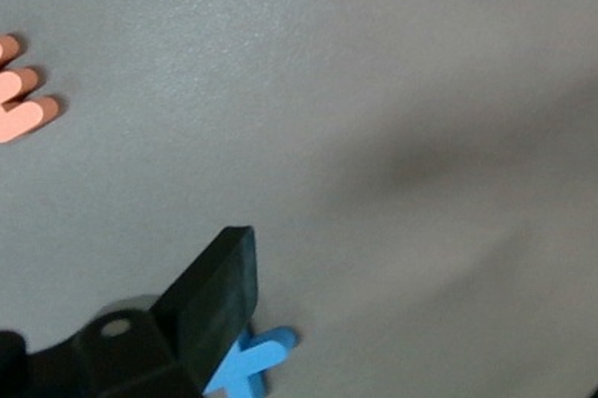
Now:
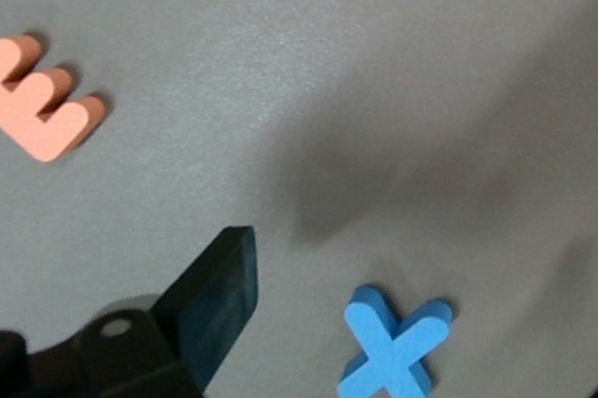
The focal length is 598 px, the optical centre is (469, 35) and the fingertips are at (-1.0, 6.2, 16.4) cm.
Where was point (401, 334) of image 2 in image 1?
[248, 349]
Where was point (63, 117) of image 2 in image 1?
[22, 110]
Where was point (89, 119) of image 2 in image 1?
[44, 115]
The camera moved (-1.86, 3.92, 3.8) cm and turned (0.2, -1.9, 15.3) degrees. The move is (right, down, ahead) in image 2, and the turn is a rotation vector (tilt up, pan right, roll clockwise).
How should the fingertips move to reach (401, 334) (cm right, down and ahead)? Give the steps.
Same point in image 1: (248, 349)
Lens distortion: small
With the camera's turn undone = (248, 349) rotated by (-0.2, 1.9, -15.3) degrees = (359, 393)
Parallax in y = 393 - 334 = 59 px
Pixels from centre = 393 - 35 = 358 px
Depth = (focal length * move down - pixels from centre * move ahead) / parallax = (598 * 3.92 - 358 * 3.8) / 59 = (2344.16 - 1360.4) / 59 = 983.76 / 59 = 16.7 cm
Right of the camera = (x - centre x) * depth / focal length = (401 - 469) * 16.7 / 598 = -1.9 cm
Down from the camera = (y - centre y) * depth / focal length = (334 - 35) * 16.7 / 598 = 8.3 cm
From the fingertips = (right, down, depth) - fingertips = (-1.9, 8.3, 16.7) - (-1.0, 6.2, 16.4) = (-0.9, 2.1, 0.3) cm
Between the fingers? no
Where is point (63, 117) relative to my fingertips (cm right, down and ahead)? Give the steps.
Same point in image 1: (22, 110)
Lens distortion: small
With the camera's turn undone = (22, 110) rotated by (-0.2, 1.9, -15.3) degrees = (86, 221)
Parallax in y = 221 - 117 = 104 px
Pixels from centre = 221 - 35 = 186 px
Depth = (focal length * move down - pixels from centre * move ahead) / parallax = (598 * 3.92 - 186 * 3.8) / 104 = (2344.16 - 706.8) / 104 = 1637.36 / 104 = 15.7 cm
Right of the camera = (x - centre x) * depth / focal length = (63 - 469) * 15.7 / 598 = -10.7 cm
Down from the camera = (y - centre y) * depth / focal length = (117 - 35) * 15.7 / 598 = 2.2 cm
From the fingertips = (right, down, depth) - fingertips = (-10.7, 2.2, 15.7) - (-1.0, 6.2, 16.4) = (-9.7, -4.0, -0.7) cm
Between the fingers? no
